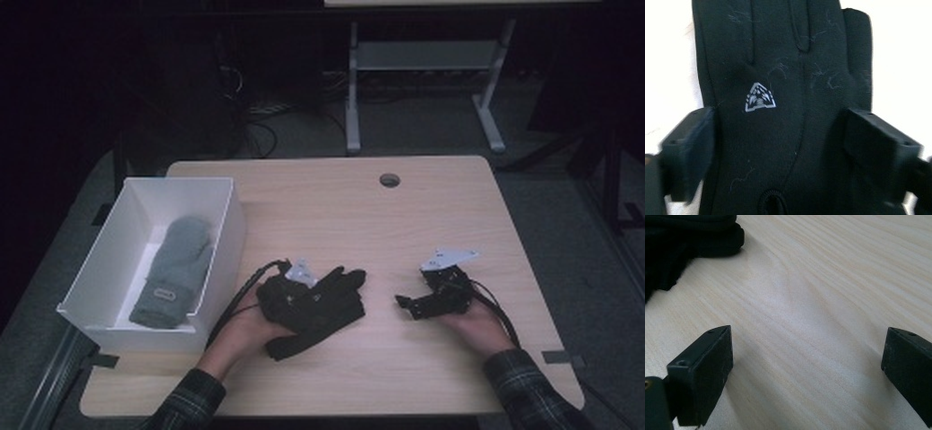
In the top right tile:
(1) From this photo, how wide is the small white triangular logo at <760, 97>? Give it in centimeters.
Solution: 1.2 cm
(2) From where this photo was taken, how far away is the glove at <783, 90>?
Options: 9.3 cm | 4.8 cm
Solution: 9.3 cm
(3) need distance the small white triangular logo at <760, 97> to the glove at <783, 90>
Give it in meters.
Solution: 0.011 m
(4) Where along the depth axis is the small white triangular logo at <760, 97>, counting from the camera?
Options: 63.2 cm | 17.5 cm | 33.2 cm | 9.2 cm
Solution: 9.2 cm
